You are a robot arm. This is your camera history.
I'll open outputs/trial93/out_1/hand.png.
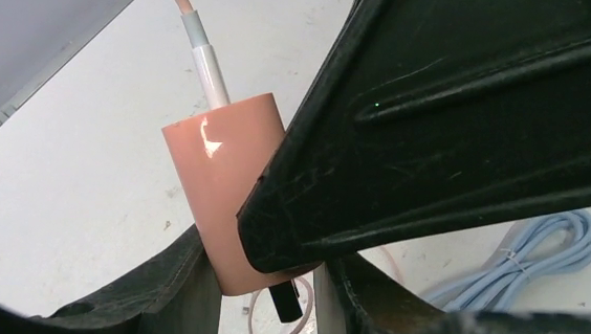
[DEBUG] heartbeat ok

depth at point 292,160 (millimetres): 91
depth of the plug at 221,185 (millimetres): 104
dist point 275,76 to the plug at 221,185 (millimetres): 477
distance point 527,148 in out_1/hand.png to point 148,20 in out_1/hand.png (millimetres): 637
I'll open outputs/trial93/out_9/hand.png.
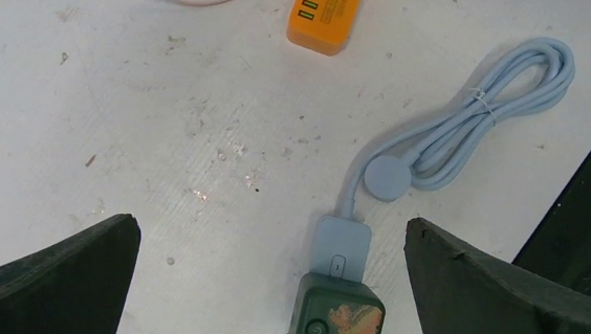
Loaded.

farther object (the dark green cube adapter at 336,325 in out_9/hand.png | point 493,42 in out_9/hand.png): point 493,42 in out_9/hand.png
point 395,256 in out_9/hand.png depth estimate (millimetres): 392
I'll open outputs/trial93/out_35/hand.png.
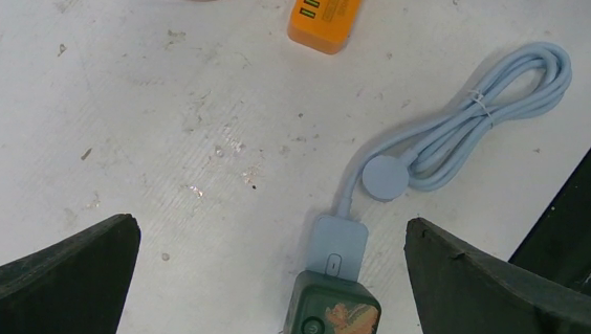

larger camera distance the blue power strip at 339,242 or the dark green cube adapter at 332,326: blue power strip
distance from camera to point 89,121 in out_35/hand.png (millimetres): 382
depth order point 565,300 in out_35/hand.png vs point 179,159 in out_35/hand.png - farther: point 179,159 in out_35/hand.png
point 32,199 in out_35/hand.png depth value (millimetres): 376
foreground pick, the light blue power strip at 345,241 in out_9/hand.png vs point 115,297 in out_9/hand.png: point 115,297 in out_9/hand.png
